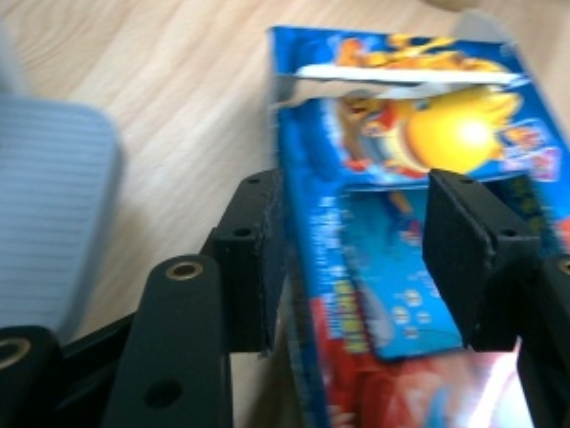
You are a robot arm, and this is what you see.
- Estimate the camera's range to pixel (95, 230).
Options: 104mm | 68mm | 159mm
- 104mm
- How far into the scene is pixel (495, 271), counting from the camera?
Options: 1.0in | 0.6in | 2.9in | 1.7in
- 2.9in
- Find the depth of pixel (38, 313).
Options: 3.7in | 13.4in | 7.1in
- 3.7in
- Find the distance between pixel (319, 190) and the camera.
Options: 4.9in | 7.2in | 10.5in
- 4.9in
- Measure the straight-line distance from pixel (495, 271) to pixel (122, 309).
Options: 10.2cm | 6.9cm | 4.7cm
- 10.2cm
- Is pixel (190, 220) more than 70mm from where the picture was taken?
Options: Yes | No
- Yes
